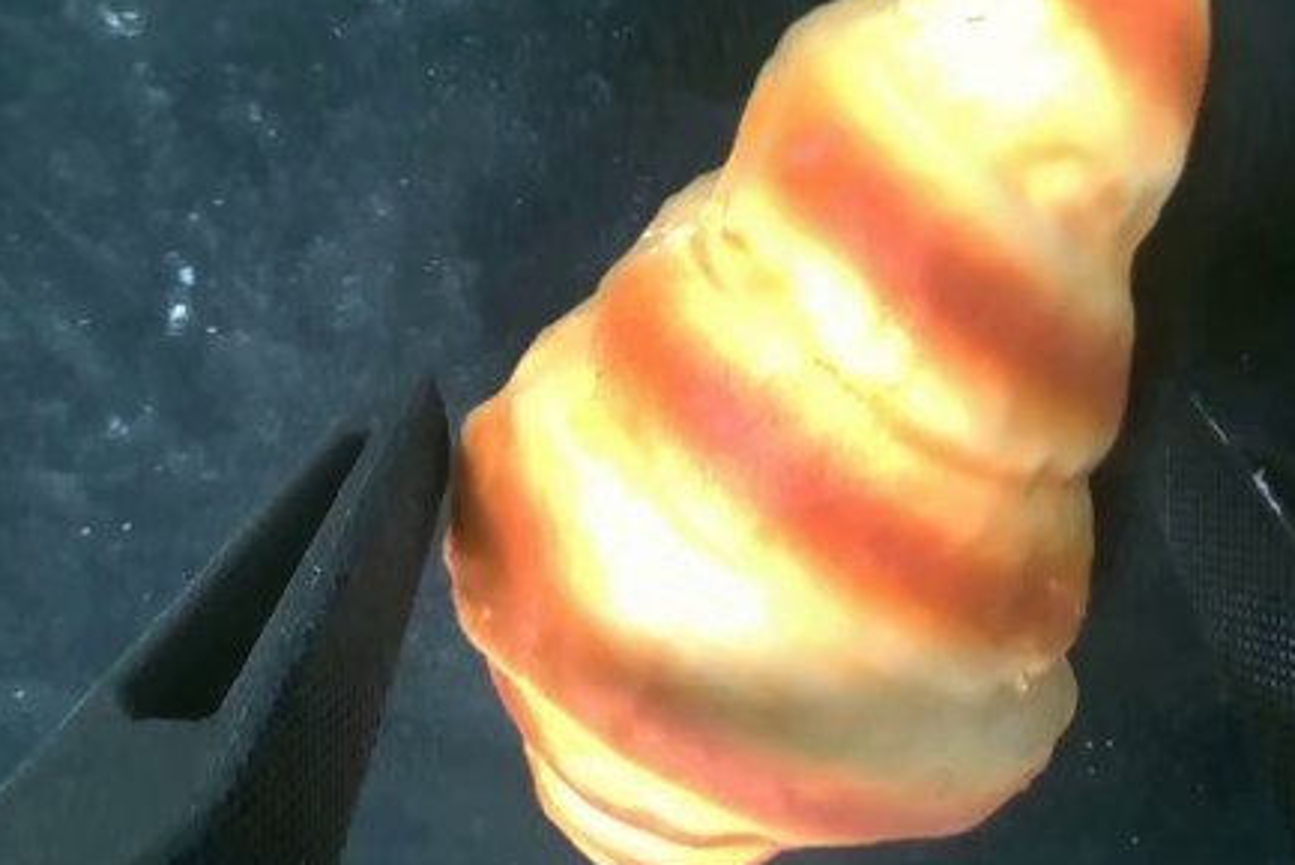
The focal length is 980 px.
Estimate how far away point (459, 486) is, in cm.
11.8
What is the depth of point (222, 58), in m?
0.12
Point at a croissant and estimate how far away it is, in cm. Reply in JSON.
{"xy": [823, 429], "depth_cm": 9.1}
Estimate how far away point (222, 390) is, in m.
0.14
